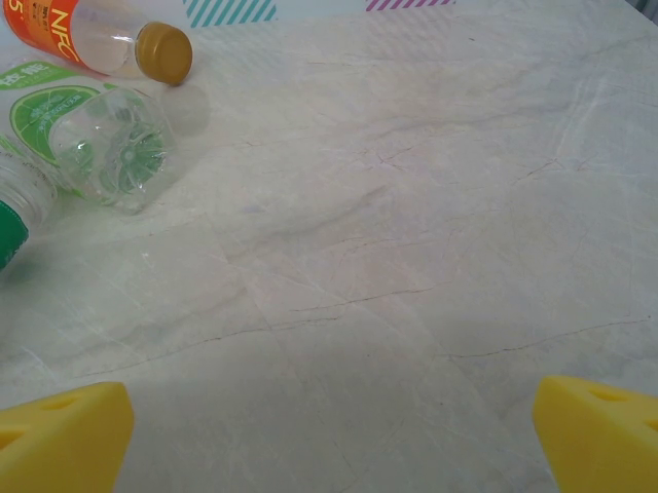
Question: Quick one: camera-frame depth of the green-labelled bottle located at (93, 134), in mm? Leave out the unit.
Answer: 200

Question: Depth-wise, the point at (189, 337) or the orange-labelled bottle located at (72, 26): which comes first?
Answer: point at (189, 337)

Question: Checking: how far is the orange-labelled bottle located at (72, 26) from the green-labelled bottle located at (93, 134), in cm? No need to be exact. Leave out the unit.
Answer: 16

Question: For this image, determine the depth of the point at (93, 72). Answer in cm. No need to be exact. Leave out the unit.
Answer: 33

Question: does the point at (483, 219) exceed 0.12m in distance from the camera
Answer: yes

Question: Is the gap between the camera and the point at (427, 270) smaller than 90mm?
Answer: no

